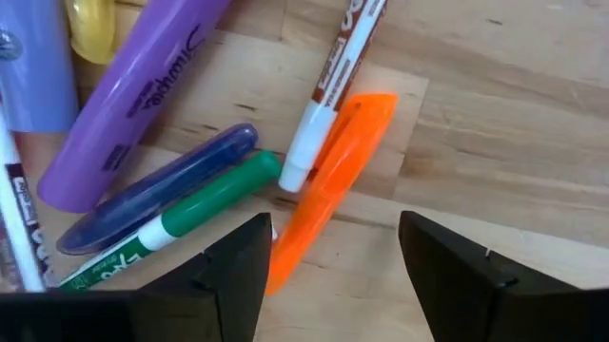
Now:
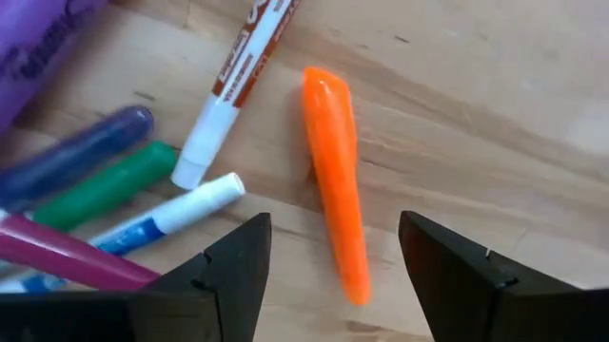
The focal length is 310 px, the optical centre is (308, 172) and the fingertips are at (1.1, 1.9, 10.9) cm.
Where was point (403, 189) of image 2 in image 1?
[500, 176]
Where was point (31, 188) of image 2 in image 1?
[156, 198]
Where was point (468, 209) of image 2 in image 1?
[578, 193]
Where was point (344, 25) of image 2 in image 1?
[431, 15]
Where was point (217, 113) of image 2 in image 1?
[318, 119]
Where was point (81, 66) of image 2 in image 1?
[192, 88]
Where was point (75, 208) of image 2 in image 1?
[194, 215]
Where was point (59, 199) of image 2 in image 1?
[180, 207]
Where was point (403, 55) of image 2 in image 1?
[498, 39]
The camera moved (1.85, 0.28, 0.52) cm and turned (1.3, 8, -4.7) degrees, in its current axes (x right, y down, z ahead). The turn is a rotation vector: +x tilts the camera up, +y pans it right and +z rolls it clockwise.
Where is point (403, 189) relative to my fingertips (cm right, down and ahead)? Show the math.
Match in image 1: (500, 176)
Lens distortion: small
Corrected for the turn = (500, 176) rotated by (-1.3, -8, 4.7) degrees = (444, 195)
Disparity in x = 444 − 403 = 41 px
Pixels from centre = 444 − 308 = 136 px
Depth = (focal length × move right − pixels from centre × move ahead) ÷ disparity = (310 × 1.85 − 136 × 0.52) ÷ 41 = (573.5 − 70.72) ÷ 41 = 502.78 ÷ 41 = 12.3 cm
Right of the camera = (x − centre x) × depth ÷ focal length = (403 − 308) × 12.3 ÷ 310 = 3.8 cm
Down from the camera = (y − centre y) × depth ÷ focal length = (189 − 172) × 12.3 ÷ 310 = 0.7 cm
Offset = (right, down, depth) − fingertips = (3.8, 0.7, 12.3) − (1.1, 1.9, 10.9) = (2.7, -1.2, 1.4) cm
Between the fingers? no
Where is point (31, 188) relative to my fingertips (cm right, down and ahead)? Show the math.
Match in image 1: (156, 198)
Lens distortion: small
Corrected for the turn = (156, 198) rotated by (-1.3, -8, 4.7) degrees = (96, 192)
Disparity in x = 96 − 31 = 65 px
Pixels from centre = 96 − 308 = -212 px
Depth = (focal length × move right − pixels from centre × move ahead) ÷ disparity = (310 × 1.85 − (-212) × 0.52) ÷ 65 = (573.5 − (-110.24)) ÷ 65 = 683.74 ÷ 65 = 10.5 cm
Right of the camera = (x − centre x) × depth ÷ focal length = (31 − 308) × 10.5 ÷ 310 = -9.4 cm
Down from the camera = (y − centre y) × depth ÷ focal length = (188 − 172) × 10.5 ÷ 310 = 0.5 cm
Offset = (right, down, depth) − fingertips = (-9.4, 0.5, 10.5) − (1.1, 1.9, 10.9) = (-10.5, -1.4, -0.4) cm
Between the fingers? no
